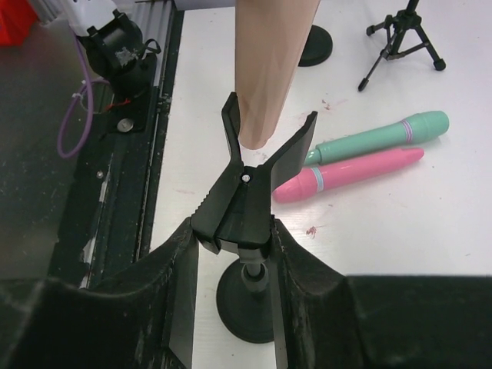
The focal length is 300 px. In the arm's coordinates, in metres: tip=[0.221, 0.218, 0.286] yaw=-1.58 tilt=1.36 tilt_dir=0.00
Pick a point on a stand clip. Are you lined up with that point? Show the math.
Stand clip: pixel (257, 198)
Going straight down, the gripper lands at: (235, 226)
Gap right in the picture ≈ 0.011 m
Gap up in the picture ≈ 0.009 m
Picture right, in the arm's axes = (cos(yaw), sin(yaw)) = (cos(-1.58), sin(-1.58)) = (-0.009, -1.000)
Picture up, in the arm's axes = (-sin(yaw), cos(yaw)) = (1.000, -0.009)
Move = gap right × picture right + gap up × picture up = 0.011 × (-0.009, -1.000) + 0.009 × (1.000, -0.009) = (0.009, -0.011) m
Goal = tip + move = (0.221, 0.218) + (0.009, -0.011) = (0.230, 0.207) m
Distance to move = √(0.009² + (-0.011)²) = 0.014 m
Lined up (within 0.02 m)? 0.014 < 0.02, so yes
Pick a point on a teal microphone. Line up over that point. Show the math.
Teal microphone: pixel (381, 135)
Going straight down, the gripper lands at: (235, 226)
Gap right in the picture ≈ 0.194 m
Gap up in the picture ≈ 0.226 m
Picture right, in the arm's axes = (cos(yaw), sin(yaw)) = (cos(-1.58), sin(-1.58)) = (-0.009, -1.000)
Picture up, in the arm's axes = (-sin(yaw), cos(yaw)) = (1.000, -0.009)
Move = gap right × picture right + gap up × picture up = 0.194 × (-0.009, -1.000) + 0.226 × (1.000, -0.009) = (0.224, -0.196) m
Goal = tip + move = (0.221, 0.218) + (0.224, -0.196) = (0.445, 0.022) m
Distance to move = √(0.224² + (-0.196)²) = 0.298 m
Lined up to begin with (within 0.02 m)? 0.298 ≥ 0.02, so no
